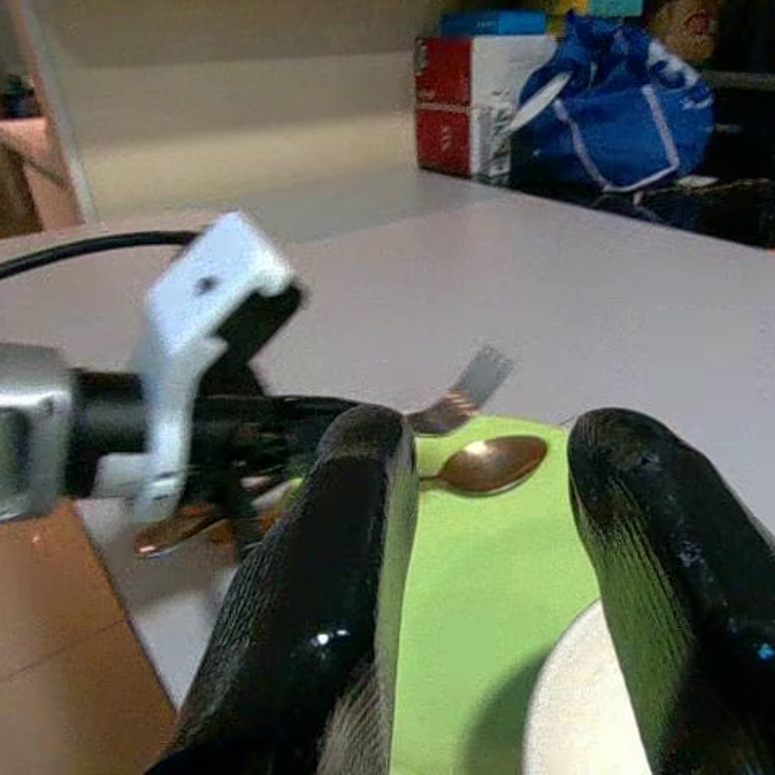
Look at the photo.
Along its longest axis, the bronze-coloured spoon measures 6 cm.
